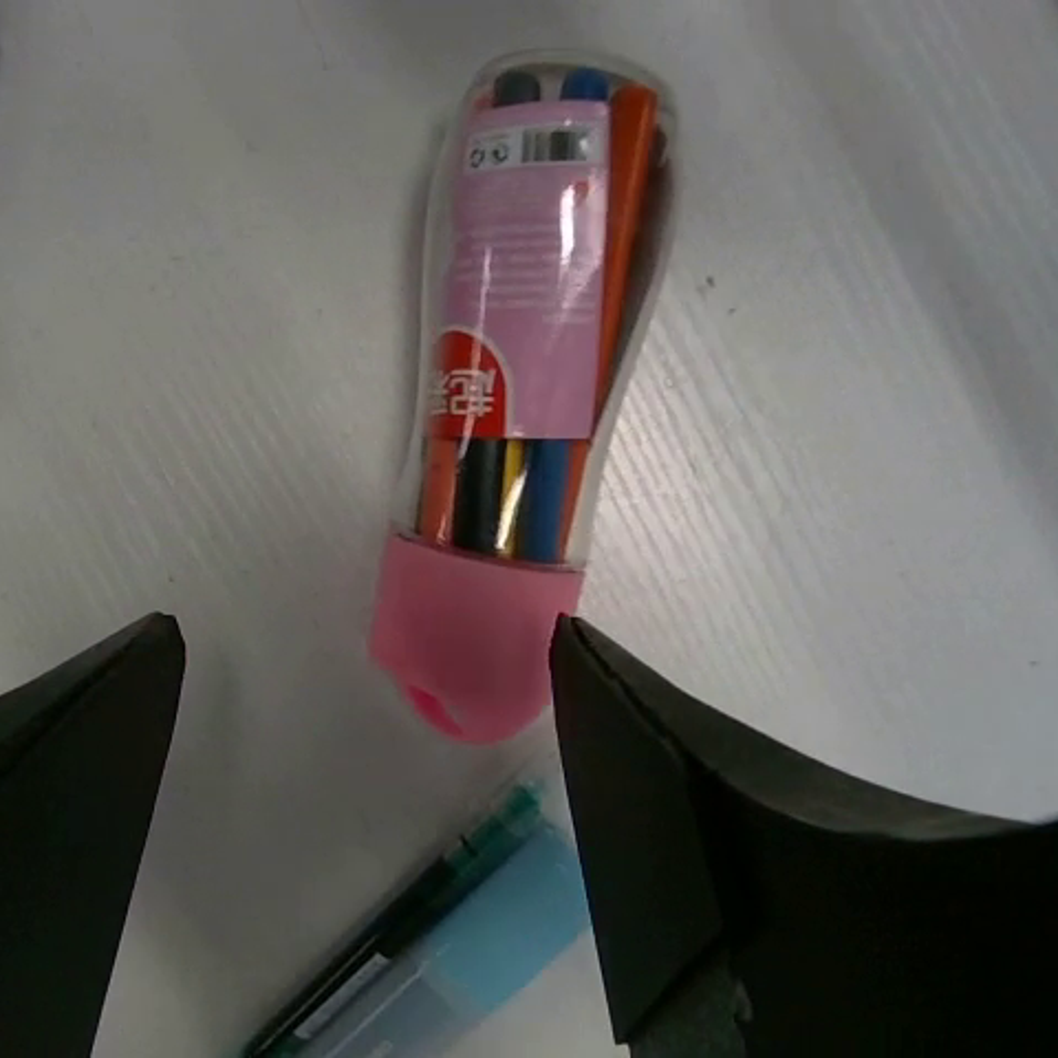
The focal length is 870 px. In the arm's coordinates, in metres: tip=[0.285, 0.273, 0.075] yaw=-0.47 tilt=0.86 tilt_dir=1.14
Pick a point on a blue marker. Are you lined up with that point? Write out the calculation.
Blue marker: at (549, 457)
Where the gripper would land if lowered vertically: (376, 620)
Offset right in the picture ~ 0.034 m
Offset up in the picture ~ 0.033 m
Picture right, in the arm's axes = (cos(yaw), sin(yaw)) = (cos(-0.47), sin(-0.47)) = (0.892, -0.453)
Picture up, in the arm's axes = (-sin(yaw), cos(yaw)) = (0.453, 0.892)
Move = offset right * picture right + offset up * picture up = 0.034 * (0.892, -0.453) + 0.033 * (0.453, 0.892) = (0.045, 0.014) m
New position = tip + move = (0.285, 0.273) + (0.045, 0.014) = (0.330, 0.287) m
Distance to move = sqrt(0.045**2 + 0.014**2) = 0.047 m
Lined up (within 0.02 m)? 0.047 >= 0.02, so no
